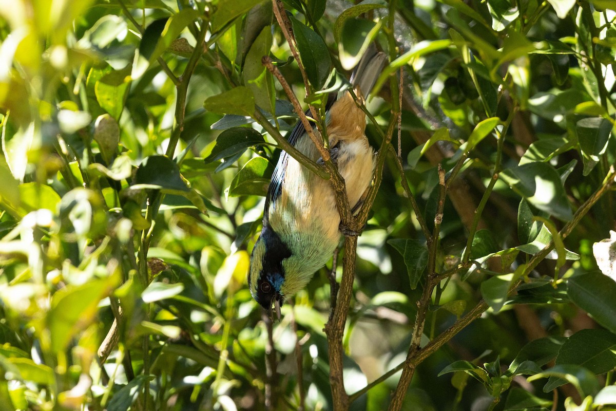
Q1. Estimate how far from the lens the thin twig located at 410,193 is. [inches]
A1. Approximately 14.2 in

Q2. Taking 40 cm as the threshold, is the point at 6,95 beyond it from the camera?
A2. Nope

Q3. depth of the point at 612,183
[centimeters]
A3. Approximately 33.6 cm

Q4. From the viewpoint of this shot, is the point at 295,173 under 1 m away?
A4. Yep

